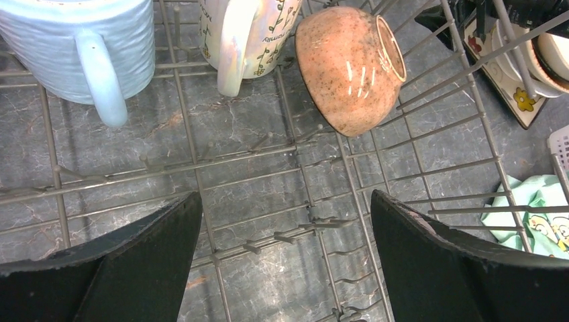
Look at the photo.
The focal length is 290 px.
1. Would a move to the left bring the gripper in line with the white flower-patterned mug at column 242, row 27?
yes
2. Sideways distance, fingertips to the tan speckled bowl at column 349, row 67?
right: 5.3 centimetres
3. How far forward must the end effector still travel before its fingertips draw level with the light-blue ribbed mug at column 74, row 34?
9.0 centimetres
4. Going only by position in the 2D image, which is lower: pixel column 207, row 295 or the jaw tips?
pixel column 207, row 295
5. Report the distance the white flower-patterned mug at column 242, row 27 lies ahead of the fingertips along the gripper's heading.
11.5 centimetres
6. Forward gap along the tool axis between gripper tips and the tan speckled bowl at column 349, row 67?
13.2 centimetres
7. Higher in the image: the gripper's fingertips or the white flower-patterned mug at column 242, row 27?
the white flower-patterned mug at column 242, row 27
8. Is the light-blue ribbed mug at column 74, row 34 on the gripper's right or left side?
left
